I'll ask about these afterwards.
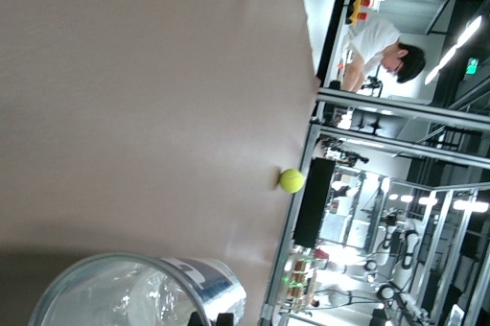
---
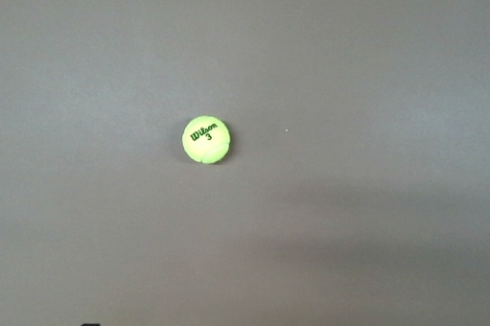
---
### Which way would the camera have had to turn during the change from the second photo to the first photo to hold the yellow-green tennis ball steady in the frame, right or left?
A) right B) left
A

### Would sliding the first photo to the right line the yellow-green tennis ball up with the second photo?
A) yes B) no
B

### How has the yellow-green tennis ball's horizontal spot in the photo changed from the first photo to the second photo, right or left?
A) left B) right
A

